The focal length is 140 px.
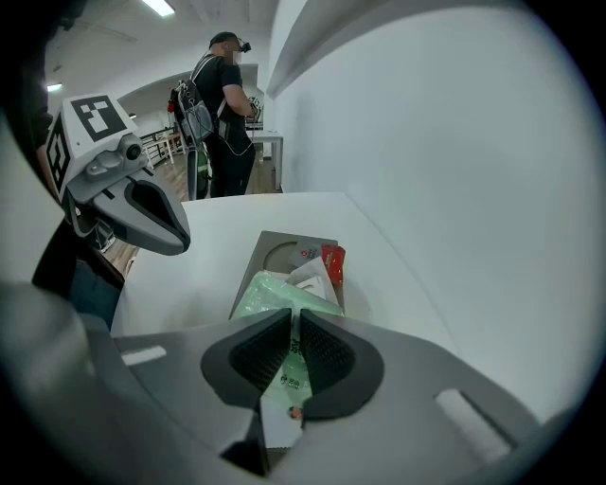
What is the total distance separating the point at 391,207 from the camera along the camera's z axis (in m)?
0.31

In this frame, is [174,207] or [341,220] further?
[341,220]

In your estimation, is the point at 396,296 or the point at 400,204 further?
the point at 400,204

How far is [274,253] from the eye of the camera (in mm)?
187

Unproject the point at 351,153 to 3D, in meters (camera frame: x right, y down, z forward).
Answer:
(0.177, -0.293, 0.428)

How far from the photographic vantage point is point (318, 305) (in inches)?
4.49

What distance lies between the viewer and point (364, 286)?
23.5 cm

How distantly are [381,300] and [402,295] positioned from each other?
2.11 inches

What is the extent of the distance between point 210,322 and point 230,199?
0.34 metres

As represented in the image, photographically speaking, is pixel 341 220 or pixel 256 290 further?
pixel 341 220

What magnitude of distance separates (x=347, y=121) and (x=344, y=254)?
0.51 m

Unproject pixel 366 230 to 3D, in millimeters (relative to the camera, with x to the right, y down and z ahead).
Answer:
(173, -24, 346)

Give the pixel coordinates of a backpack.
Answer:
(198,119)

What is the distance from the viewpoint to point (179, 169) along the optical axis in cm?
293.3

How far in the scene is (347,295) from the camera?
223 millimetres

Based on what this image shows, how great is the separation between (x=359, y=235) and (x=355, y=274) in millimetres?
114

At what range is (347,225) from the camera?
1.149ft

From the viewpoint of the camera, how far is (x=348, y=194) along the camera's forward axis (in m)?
0.48
